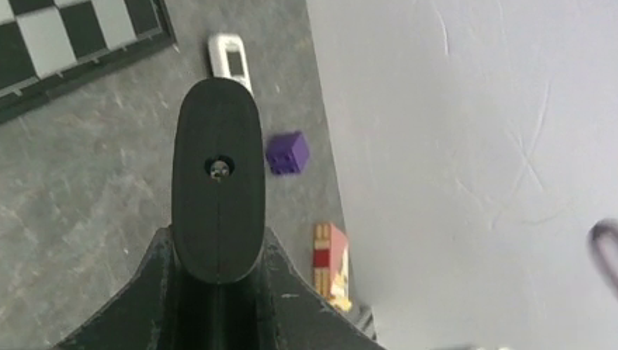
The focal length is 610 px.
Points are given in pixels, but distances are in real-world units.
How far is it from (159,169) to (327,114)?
43.4 centimetres

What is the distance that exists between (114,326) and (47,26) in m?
0.311

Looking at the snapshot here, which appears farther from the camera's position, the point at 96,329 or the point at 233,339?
the point at 233,339

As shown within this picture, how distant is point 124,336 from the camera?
3.17 inches

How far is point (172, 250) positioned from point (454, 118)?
0.744 metres

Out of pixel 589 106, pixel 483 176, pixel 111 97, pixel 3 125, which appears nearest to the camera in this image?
pixel 3 125

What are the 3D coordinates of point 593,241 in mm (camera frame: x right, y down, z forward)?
(345, 81, 797)

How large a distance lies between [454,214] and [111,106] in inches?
21.70

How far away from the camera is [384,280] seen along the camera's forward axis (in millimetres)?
898

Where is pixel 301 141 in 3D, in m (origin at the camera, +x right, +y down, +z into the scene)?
(-0.011, -0.036, 0.660)

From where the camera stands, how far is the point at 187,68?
52.2 cm

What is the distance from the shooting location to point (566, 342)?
0.830 metres

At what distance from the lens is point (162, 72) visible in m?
0.487

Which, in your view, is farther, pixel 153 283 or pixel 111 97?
pixel 111 97

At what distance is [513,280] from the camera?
2.749 ft

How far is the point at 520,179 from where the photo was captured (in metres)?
0.812

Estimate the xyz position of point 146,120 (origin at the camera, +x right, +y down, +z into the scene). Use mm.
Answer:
(-127, -43, 460)

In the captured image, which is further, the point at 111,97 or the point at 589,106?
the point at 589,106

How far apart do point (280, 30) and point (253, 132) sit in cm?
65.1

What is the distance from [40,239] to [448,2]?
623 mm

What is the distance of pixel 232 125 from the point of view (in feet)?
0.330

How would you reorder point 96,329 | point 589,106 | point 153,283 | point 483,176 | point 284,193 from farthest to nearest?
point 483,176, point 589,106, point 284,193, point 153,283, point 96,329

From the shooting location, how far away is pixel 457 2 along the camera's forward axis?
0.798 m
